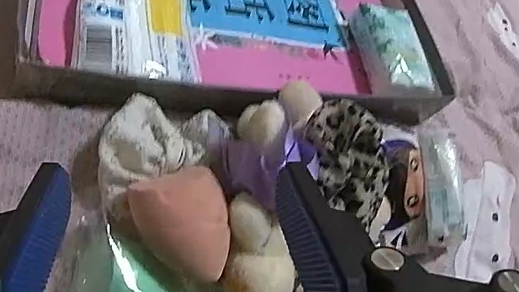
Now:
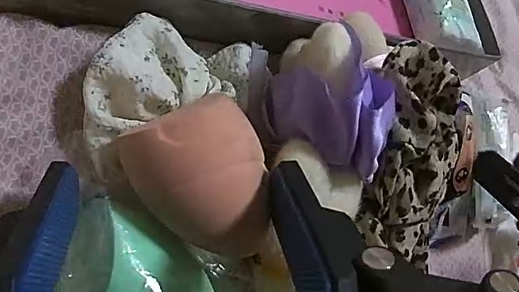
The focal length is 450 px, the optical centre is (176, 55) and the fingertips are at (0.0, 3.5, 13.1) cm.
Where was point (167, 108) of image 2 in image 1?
[157, 164]
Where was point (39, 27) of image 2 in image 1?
[55, 109]
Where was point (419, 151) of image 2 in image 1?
[337, 186]
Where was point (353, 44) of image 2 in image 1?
[285, 115]
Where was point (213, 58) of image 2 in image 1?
[185, 125]
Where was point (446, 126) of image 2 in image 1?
[370, 164]
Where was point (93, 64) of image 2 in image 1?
[104, 131]
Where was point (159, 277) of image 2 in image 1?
[148, 288]
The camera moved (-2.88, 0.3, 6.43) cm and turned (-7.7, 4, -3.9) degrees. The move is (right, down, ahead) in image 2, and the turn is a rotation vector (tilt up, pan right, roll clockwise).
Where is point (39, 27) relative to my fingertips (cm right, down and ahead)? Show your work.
Match in image 1: (55, 109)
Lens distortion: small
With the camera's turn undone = (55, 109) rotated by (7.7, -4, 3.9) degrees = (20, 39)
Disparity in x = 20 - 39 = -19 px
Pixels from centre = 20 - 176 = -156 px
Depth = (focal length × move right - pixels from centre × move ahead) / disparity = (450 × (-2.88) - (-156) × 6.43) / (-19) = (-1296 - (-1003.08)) / (-19) = -292.92 / (-19) = 15.4 cm
Right of the camera ≈ -4.9 cm
Down from the camera ≈ -1.0 cm
From the fingertips = (right, down, depth) - fingertips = (-4.9, -1.0, 15.4) - (0.0, 3.5, 13.1) = (-4.9, -4.5, 2.3) cm
Would closing now pinch that exact spot? no
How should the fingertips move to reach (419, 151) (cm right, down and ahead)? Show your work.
Match in image 1: (337, 186)
Lens distortion: too large to triangulate
Estimated depth ≈ 14.1 cm
Right of the camera ≈ 8.6 cm
Down from the camera ≈ 3.4 cm
From the fingertips = (right, down, depth) - fingertips = (8.6, 3.4, 14.1) - (0.0, 3.5, 13.1) = (8.6, -0.1, 1.0) cm
Would closing now pinch that exact spot? no
